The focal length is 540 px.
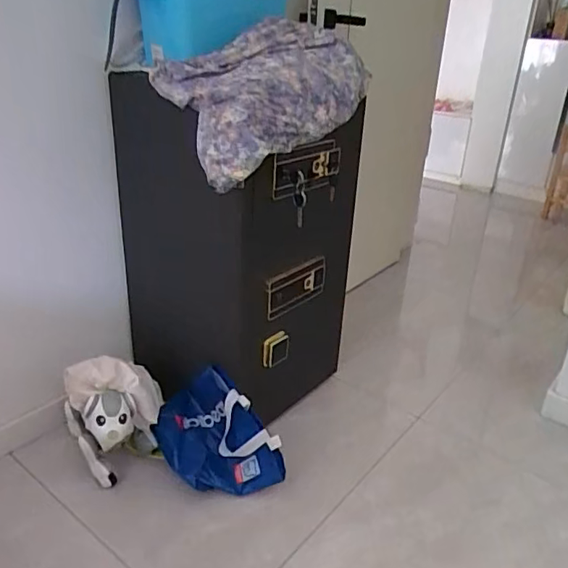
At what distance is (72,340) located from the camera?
59.75 inches

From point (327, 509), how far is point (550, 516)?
534mm

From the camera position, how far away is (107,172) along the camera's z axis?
132.7 centimetres

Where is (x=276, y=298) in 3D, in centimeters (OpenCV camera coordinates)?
(-1.8, 3.4, 129.3)

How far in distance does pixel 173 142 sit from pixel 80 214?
0.447 meters

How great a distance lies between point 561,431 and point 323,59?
1191mm

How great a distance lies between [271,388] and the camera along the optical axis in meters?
1.614

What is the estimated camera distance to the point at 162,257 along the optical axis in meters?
1.384

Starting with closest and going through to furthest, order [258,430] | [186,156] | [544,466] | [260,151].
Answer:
[260,151], [186,156], [258,430], [544,466]

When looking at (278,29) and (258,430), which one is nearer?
(278,29)

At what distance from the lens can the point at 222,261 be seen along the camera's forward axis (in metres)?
1.294

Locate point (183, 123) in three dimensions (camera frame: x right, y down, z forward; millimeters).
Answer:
(-199, -319, 1076)

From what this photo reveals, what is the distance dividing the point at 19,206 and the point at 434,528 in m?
1.329

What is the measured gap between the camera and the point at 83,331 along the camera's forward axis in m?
1.516

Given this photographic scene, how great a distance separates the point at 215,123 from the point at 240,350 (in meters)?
0.634

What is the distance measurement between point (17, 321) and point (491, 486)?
1341 millimetres

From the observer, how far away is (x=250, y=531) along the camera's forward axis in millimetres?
1181

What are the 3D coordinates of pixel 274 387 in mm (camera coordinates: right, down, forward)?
(-29, 307, 1612)

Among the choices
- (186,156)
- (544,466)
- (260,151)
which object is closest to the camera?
(260,151)

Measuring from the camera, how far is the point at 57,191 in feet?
4.723

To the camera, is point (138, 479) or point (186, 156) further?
point (138, 479)

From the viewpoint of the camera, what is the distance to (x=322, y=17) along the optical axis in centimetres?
163.2

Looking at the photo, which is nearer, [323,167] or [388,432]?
[323,167]
